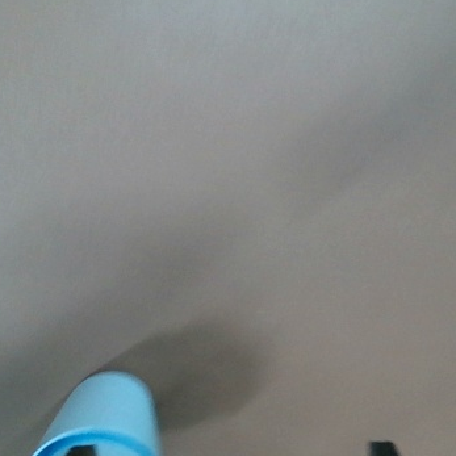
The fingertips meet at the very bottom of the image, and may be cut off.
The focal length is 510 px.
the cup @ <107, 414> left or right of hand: Left
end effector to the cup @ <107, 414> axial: 119 millimeters
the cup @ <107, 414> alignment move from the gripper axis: Left 80 millimeters, down 36 millimeters
